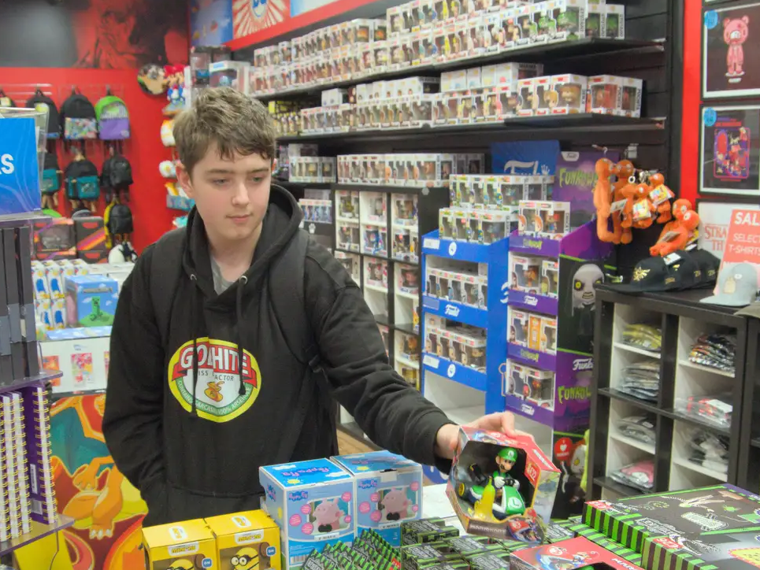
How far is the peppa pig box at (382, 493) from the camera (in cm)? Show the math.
Edges: (390, 453), (390, 544)
Actual span ≈ 18.2 cm
Span in the image = 544 - 453 = 91 px
Focal length ≈ 890 px
Depth = focal length * actual span / span in the image = 890 * 18.2 / 91 = 178.0 cm
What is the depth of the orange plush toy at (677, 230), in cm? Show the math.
Edges: (687, 199), (658, 256)
Actual span ≈ 27.4 cm
Span in the image = sqrt((687 - 658)^2 + (256 - 199)^2) = 64 px
Depth = focal length * actual span / span in the image = 890 * 27.4 / 64 = 381.0 cm
